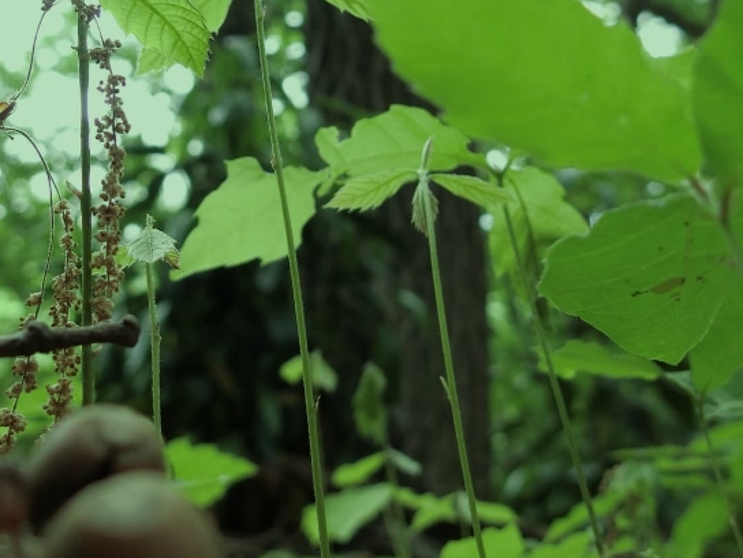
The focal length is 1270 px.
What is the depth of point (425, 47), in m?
0.202
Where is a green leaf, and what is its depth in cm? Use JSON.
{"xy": [537, 77], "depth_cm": 21.2}
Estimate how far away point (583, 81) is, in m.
0.216
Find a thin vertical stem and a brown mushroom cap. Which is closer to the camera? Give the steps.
Thin vertical stem: pixel (86, 178), depth ≈ 26.4 cm
Brown mushroom cap: pixel (89, 456), depth ≈ 18.8 cm
Comparison: 18.8 < 26.4
Closer to the camera: brown mushroom cap
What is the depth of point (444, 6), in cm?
20.1
